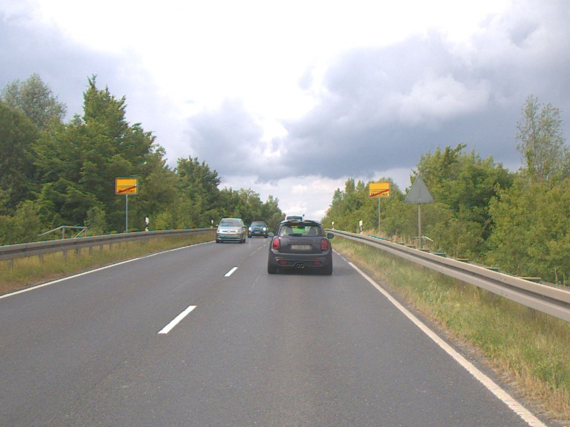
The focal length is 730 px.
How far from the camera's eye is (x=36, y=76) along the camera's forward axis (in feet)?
178

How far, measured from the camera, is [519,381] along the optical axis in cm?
689

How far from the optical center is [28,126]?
43.6 m

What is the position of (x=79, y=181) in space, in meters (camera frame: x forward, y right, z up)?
(40.87, -11.33, 1.68)

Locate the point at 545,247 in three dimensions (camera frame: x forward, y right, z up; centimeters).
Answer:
(1309, 473, -59)

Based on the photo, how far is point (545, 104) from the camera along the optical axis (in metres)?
35.2

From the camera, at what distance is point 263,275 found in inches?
754

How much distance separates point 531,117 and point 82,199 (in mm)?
22510

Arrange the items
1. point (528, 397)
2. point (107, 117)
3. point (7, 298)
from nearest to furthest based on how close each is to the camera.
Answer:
point (528, 397), point (7, 298), point (107, 117)

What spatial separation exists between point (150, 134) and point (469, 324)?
3715cm

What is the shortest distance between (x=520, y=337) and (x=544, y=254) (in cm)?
538

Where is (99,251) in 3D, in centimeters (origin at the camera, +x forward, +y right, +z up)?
(2487, -623, -123)

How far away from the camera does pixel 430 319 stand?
11100 mm

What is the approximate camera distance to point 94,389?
6.54 metres

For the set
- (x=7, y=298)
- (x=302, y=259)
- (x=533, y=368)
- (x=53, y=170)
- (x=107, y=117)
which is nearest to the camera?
(x=533, y=368)

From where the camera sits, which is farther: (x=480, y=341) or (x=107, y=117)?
(x=107, y=117)

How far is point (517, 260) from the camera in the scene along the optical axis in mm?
16881

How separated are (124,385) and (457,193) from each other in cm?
2990

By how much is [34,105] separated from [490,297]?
156ft

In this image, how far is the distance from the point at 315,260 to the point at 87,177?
70.9 ft

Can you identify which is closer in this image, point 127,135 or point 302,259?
point 302,259

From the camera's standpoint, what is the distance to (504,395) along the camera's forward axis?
626 centimetres

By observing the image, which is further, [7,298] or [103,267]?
[103,267]
